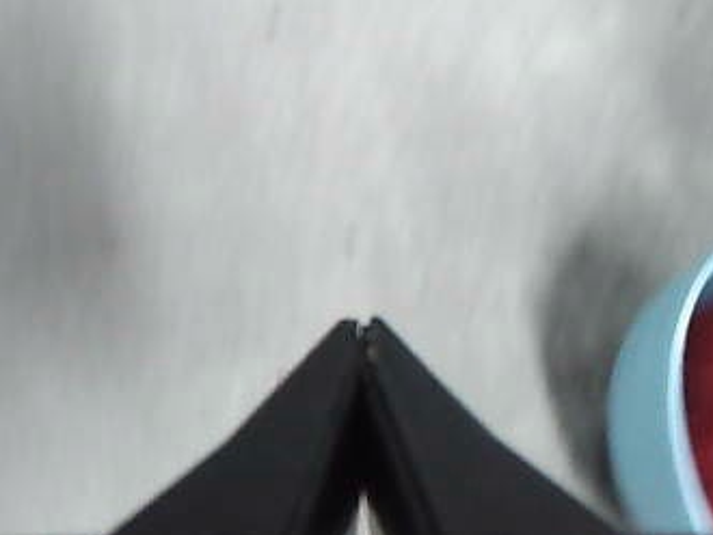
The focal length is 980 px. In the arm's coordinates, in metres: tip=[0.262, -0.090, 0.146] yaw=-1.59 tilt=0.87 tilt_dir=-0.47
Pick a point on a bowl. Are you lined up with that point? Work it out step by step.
Bowl: at (651, 389)
Going straight down, the gripper lands at: (112, 453)
Gap right in the image ≈ 0.142 m
Gap up in the image ≈ 0.019 m
Image right, in the arm's axes = (cos(yaw), sin(yaw)) = (cos(-1.59), sin(-1.59)) = (-0.019, -1.000)
Image up, in the arm's axes = (-sin(yaw), cos(yaw)) = (1.000, -0.019)
Move = gap right · image right + gap up · image up = 0.142 · (-0.019, -1.000) + 0.019 · (1.000, -0.019) = (0.016, -0.142) m
Goal = tip + move = (0.262, -0.090) + (0.016, -0.142) = (0.278, -0.232) m
Length of the move = √(0.016² + (-0.142)²) = 0.143 m
Lined up (within 0.02 m)? 0.143 ≥ 0.02, so no
